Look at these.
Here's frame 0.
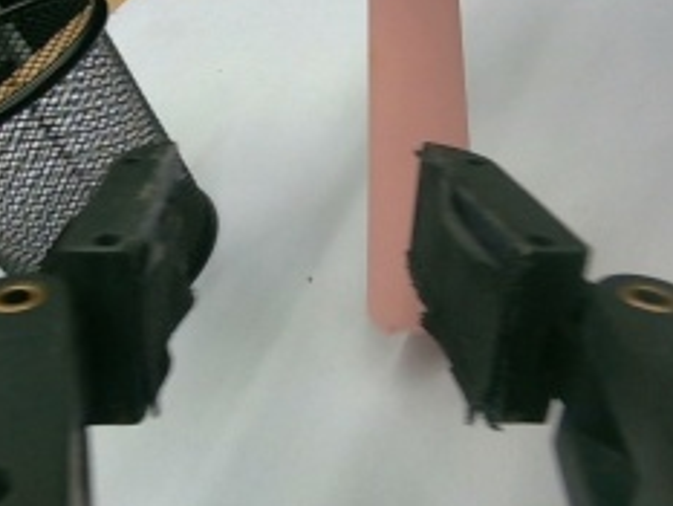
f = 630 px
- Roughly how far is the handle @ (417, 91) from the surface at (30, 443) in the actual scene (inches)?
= 4.6
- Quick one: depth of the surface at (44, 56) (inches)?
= 8.1
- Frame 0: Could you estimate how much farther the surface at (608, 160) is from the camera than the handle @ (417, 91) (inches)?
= 3.0
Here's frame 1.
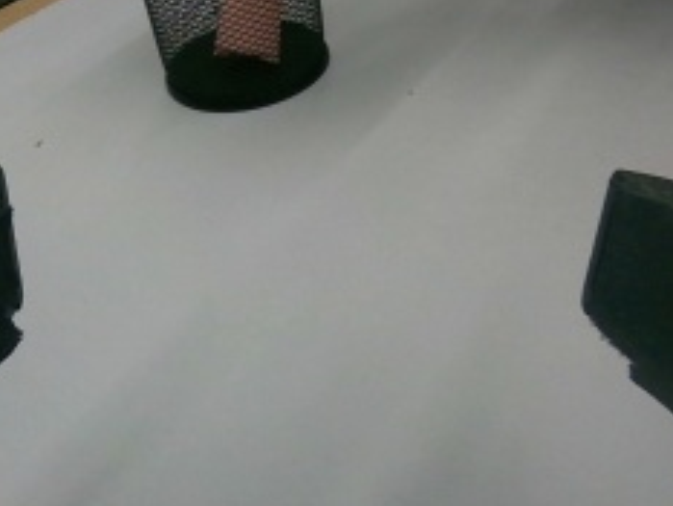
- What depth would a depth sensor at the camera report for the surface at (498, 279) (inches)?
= 7.9
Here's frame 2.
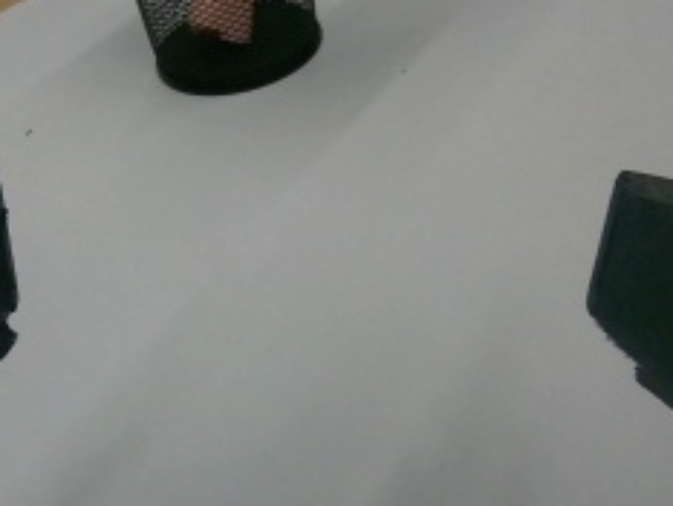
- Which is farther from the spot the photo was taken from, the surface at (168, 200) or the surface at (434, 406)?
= surface at (168, 200)
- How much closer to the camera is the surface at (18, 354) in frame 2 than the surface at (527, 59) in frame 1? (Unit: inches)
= 4.3
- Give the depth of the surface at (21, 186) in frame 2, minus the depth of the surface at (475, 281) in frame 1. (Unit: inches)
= 1.9
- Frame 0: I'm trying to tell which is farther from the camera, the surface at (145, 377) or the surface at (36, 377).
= surface at (145, 377)
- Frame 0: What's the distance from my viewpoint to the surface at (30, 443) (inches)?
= 2.1
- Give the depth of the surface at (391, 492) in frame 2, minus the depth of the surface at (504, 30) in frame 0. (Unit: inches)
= -5.6
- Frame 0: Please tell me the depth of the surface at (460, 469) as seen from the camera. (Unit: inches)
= 6.5
